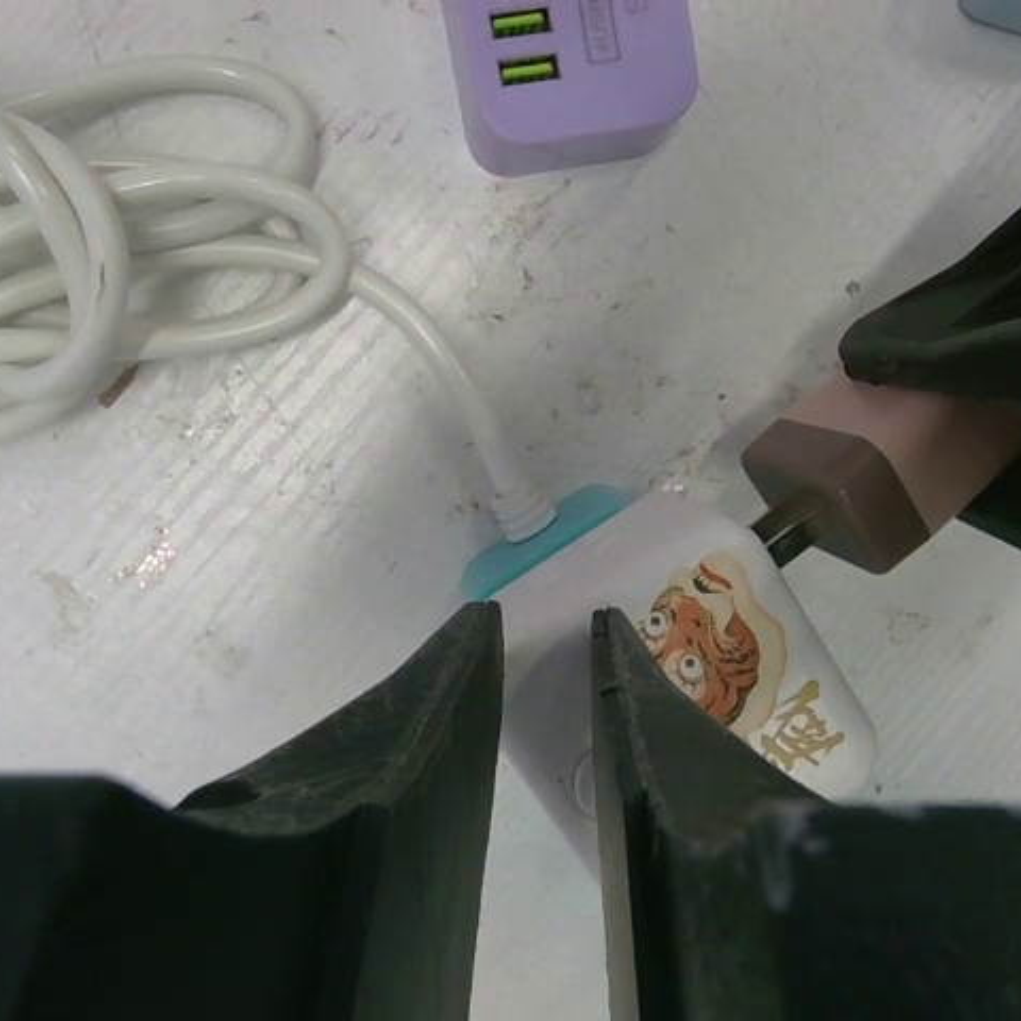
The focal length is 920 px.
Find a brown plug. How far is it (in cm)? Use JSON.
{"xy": [877, 458], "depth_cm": 17.4}
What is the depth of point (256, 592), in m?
0.229
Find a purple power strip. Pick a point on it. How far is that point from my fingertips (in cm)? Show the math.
Where the fingertips would meet: pixel (543, 626), depth ~ 14.9 cm
Purple power strip: pixel (577, 69), depth ~ 19.2 cm
Ahead = object depth - fingertip depth = 19.2 - 14.9 = 4.3 cm
Right of the fingertips ~ 0.6 cm
Down from the fingertips ~ -11.2 cm
Total distance = sqrt(ahead**2 + right**2 + down**2) = sqrt(4.3**2 + 0.6**2 + (-11.2)**2) = 12.0 cm
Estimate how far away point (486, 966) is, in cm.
25.6
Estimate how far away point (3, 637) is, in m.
0.221
